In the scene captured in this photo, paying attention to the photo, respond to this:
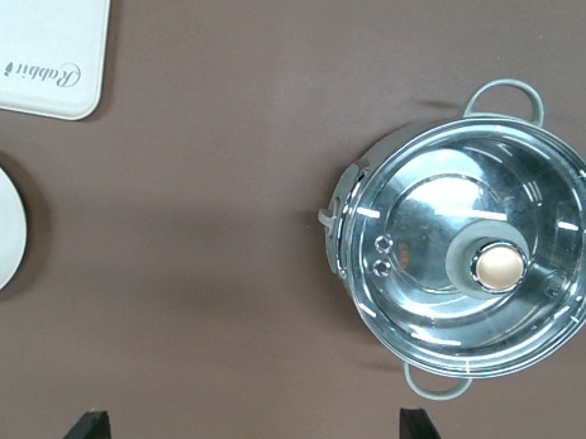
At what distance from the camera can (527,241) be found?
525 mm

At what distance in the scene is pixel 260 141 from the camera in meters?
0.56

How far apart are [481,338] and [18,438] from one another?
589 millimetres

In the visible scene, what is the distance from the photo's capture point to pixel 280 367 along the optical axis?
0.60 metres

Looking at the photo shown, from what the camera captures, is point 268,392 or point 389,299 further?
point 268,392

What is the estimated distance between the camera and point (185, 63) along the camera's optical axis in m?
0.55

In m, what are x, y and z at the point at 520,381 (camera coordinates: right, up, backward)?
(0.279, -0.198, -0.590)

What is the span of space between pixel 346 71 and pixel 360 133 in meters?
0.07

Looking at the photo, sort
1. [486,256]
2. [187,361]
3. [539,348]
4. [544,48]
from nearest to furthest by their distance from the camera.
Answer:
[486,256] → [539,348] → [544,48] → [187,361]

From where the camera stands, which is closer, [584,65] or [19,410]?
[584,65]

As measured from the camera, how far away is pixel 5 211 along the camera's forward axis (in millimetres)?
575

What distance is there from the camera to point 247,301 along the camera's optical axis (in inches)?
23.11

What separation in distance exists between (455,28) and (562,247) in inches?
10.19

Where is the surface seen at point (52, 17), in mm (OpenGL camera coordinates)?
(-267, 225, -547)

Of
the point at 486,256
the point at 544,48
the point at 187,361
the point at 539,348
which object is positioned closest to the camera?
the point at 486,256

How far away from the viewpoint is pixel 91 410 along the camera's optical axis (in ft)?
2.01

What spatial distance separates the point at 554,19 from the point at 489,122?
207 mm

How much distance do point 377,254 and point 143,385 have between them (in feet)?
1.18

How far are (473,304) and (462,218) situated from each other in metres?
0.10

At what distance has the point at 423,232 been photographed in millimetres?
520

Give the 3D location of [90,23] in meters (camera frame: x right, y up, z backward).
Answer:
(-0.225, 0.217, -0.547)

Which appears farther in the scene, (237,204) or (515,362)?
(237,204)

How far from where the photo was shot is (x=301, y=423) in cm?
60.6
